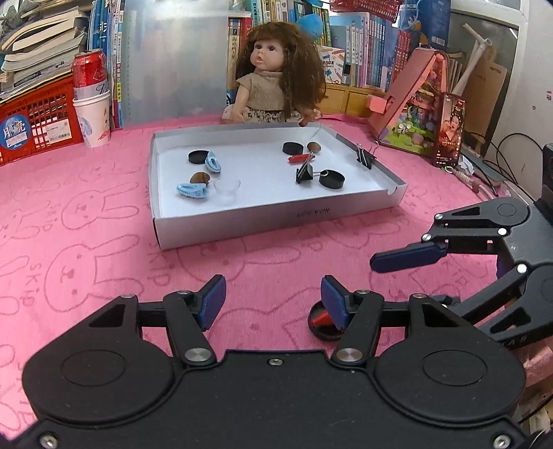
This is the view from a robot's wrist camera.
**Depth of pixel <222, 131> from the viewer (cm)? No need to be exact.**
Approximately 40 cm.

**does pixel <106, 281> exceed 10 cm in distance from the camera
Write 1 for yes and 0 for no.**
1

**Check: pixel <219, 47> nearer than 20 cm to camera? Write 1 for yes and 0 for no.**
0

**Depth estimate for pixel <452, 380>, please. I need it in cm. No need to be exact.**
That's 4 cm.

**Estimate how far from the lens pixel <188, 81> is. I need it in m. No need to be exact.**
0.46 m, roughly.

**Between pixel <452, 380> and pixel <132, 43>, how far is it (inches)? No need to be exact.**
Roughly 24 in in a straight line.

